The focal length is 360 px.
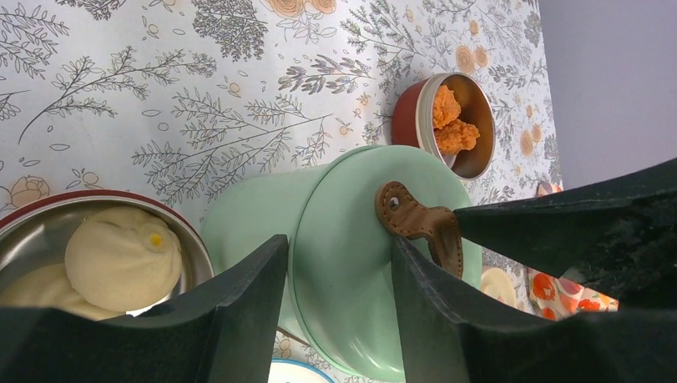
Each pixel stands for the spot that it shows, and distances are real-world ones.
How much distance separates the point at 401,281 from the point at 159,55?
230 millimetres

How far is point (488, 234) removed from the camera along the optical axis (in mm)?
159

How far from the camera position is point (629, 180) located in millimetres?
121

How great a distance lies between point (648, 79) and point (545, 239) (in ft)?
1.977

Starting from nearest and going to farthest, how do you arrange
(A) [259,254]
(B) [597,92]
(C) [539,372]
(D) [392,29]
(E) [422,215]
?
(C) [539,372]
(A) [259,254]
(E) [422,215]
(D) [392,29]
(B) [597,92]

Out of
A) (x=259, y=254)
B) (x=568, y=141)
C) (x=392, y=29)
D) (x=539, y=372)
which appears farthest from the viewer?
(x=568, y=141)

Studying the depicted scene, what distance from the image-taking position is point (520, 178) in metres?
0.537

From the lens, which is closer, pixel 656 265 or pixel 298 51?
pixel 656 265

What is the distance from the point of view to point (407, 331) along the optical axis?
10.9cm

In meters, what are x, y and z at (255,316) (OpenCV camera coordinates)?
(-0.022, 0.034, 0.097)

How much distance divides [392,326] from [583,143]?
2.160ft

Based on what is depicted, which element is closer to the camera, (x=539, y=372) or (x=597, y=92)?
(x=539, y=372)

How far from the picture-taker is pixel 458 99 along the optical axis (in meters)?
0.397

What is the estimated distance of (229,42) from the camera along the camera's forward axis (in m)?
0.277

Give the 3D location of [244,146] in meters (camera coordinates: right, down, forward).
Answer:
(-0.073, -0.035, 0.280)

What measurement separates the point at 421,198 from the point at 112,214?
6.25 inches

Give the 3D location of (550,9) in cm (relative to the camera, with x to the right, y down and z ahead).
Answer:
(37.7, -32.4, 63.1)

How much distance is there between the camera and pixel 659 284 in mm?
130

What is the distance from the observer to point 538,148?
575 mm

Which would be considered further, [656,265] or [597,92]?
[597,92]

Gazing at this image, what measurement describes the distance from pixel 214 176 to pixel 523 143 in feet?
1.550

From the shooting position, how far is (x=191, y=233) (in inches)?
7.91

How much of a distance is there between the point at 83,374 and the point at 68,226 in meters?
0.208
